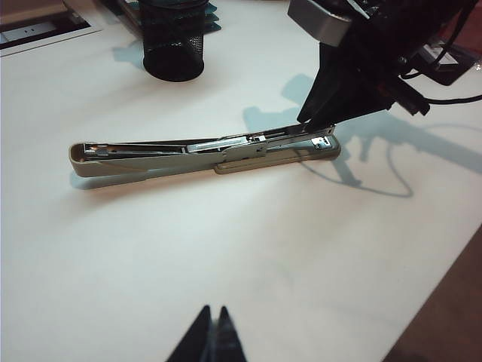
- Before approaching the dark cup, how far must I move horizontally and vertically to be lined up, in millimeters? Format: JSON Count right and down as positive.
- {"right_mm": -86, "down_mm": -45}
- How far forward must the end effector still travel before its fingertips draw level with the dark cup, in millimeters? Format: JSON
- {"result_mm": 402}
